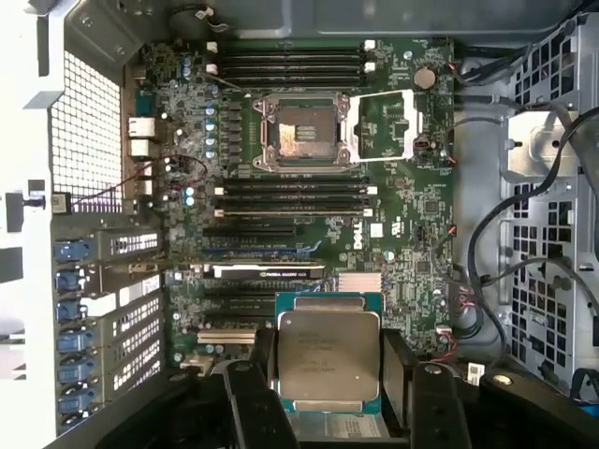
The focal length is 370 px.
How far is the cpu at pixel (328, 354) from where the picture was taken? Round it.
Depth: 16 centimetres.
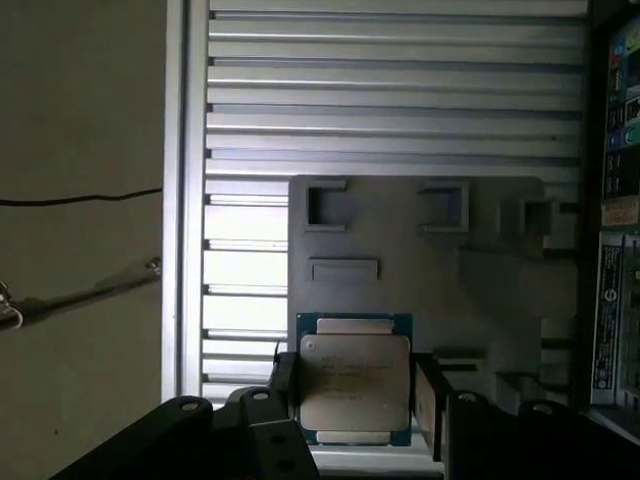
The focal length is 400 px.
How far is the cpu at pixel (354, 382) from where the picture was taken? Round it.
Depth: 15 centimetres.
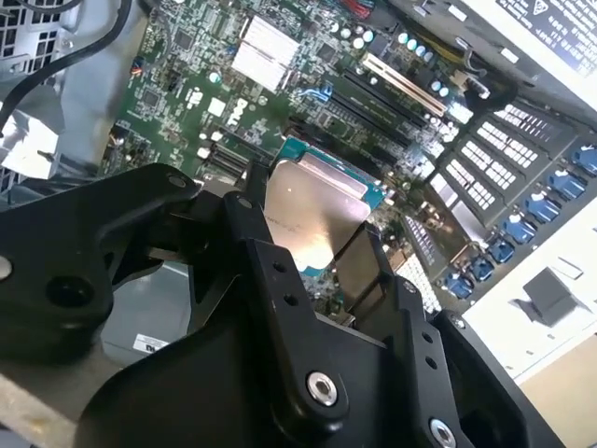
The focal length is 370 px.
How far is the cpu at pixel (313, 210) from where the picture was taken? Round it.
Depth: 14 centimetres.
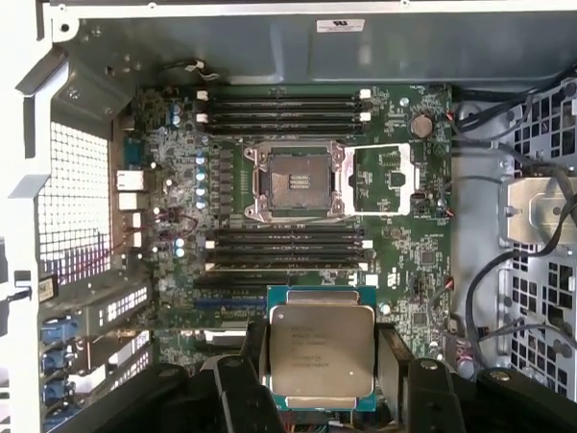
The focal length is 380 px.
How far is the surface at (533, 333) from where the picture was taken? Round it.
Depth: 33 centimetres.
